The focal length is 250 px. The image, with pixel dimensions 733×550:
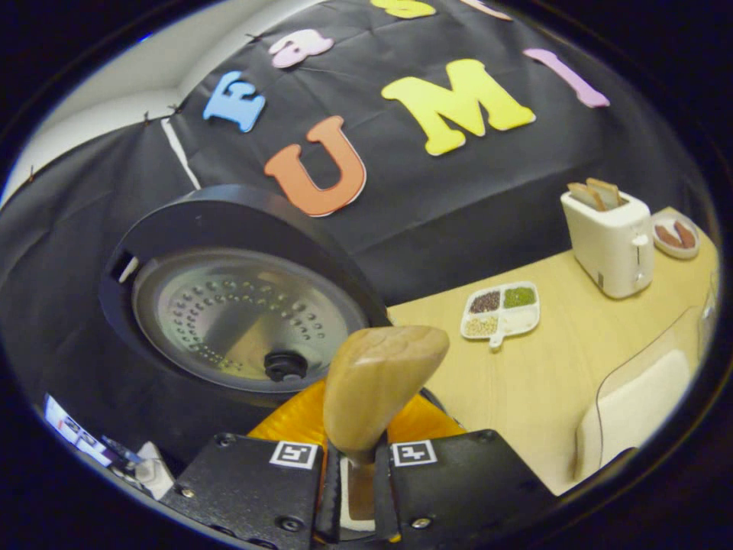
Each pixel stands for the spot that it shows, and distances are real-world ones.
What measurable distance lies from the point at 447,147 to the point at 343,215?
38.3cm

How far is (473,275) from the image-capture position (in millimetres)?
676

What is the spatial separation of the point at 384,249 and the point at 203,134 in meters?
0.94

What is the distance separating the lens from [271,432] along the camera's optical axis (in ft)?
0.26

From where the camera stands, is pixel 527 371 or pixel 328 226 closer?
pixel 527 371

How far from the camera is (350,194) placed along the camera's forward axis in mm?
679

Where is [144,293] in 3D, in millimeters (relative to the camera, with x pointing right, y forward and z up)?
(-156, 121, -14)

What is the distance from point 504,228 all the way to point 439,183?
22.5cm

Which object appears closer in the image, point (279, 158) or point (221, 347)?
point (221, 347)

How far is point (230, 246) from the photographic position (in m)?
0.11

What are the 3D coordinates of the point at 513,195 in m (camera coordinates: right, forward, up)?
(0.400, 0.552, 0.242)

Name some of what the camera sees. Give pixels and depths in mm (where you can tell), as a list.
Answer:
- wooden spoon (379, 386): 68 mm
- toaster (611, 241)

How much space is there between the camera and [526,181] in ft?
1.70

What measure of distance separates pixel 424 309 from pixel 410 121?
1.965ft

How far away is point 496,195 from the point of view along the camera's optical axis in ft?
1.87

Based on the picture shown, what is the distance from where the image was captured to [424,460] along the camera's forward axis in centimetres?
5.7

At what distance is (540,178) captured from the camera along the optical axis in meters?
0.50

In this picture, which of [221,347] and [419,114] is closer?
[221,347]
